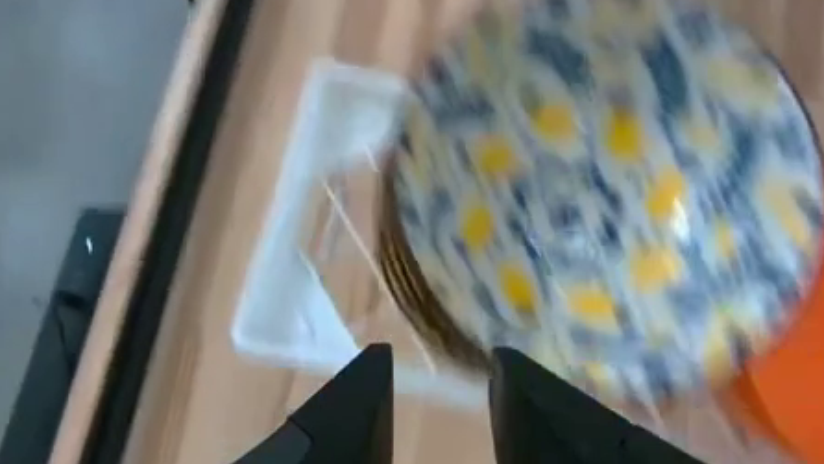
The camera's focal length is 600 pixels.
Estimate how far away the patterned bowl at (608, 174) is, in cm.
17.9
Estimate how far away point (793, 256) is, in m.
0.17
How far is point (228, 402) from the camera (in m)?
0.40
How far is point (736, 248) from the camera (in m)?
0.18
